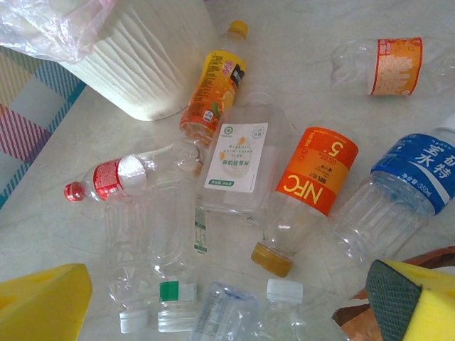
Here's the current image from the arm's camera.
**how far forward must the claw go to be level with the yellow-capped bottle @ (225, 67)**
34.0 centimetres

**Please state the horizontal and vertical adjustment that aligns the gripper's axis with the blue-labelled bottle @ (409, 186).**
right 15.0 centimetres / down 3.8 centimetres

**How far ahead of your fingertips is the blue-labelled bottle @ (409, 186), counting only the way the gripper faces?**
13.1 centimetres

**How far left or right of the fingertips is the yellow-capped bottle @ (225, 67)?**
left 0.2 centimetres

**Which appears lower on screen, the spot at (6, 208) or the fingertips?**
the fingertips

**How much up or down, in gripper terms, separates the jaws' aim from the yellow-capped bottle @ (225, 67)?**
up 3.2 centimetres

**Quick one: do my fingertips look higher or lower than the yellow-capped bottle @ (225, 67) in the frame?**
lower

